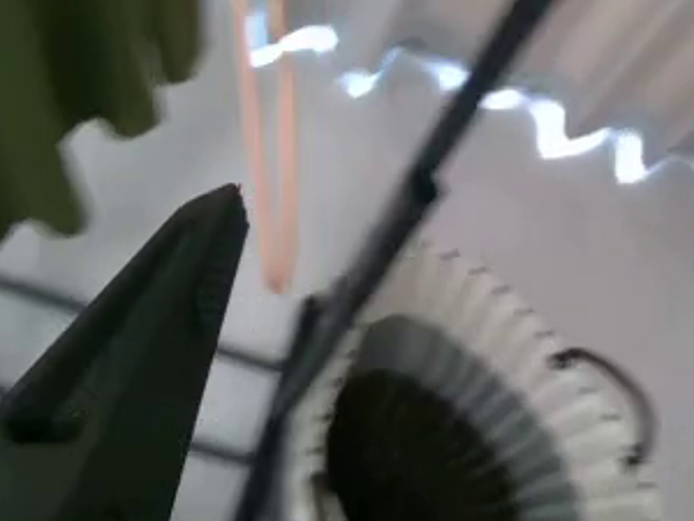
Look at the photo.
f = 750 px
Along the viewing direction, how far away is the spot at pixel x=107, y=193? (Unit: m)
1.22

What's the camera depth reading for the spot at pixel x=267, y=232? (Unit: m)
1.27

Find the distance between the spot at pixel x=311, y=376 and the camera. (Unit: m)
0.83

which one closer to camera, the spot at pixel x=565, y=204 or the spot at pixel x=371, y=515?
spot at pixel x=371, y=515

